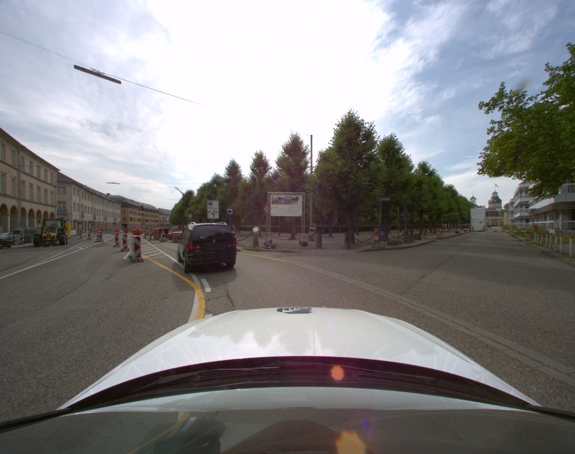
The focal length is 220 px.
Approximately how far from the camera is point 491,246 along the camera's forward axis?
15133 mm

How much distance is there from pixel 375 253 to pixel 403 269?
488 centimetres

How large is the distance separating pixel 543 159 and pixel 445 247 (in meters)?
7.86

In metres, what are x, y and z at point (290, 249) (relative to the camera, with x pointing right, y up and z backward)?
(-0.09, -1.47, -13.54)

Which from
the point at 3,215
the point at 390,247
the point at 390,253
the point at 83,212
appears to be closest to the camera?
the point at 390,253

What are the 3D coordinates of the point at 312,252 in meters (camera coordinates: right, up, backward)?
(1.19, -1.55, -12.47)

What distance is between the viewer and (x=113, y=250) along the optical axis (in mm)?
15606

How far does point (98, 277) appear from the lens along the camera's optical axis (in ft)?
23.3

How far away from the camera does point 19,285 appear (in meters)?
6.38

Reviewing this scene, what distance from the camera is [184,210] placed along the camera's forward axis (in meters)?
59.2

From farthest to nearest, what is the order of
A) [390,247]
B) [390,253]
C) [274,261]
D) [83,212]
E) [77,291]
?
[83,212]
[390,247]
[390,253]
[274,261]
[77,291]

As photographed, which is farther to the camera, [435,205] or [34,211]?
[34,211]

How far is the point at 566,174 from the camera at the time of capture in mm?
14797

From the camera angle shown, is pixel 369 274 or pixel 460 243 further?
pixel 460 243

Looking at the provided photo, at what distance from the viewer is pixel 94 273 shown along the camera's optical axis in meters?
7.70

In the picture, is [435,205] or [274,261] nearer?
[274,261]

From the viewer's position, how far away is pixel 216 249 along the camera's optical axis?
276 inches

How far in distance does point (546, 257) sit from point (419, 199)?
16273 millimetres

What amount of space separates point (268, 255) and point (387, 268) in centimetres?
600

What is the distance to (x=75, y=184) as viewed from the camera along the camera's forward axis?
56.4 metres

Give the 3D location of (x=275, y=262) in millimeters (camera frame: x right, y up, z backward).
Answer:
(-669, -1537, -9111)

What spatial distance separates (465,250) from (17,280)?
20106 mm

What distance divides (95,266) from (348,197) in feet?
48.0
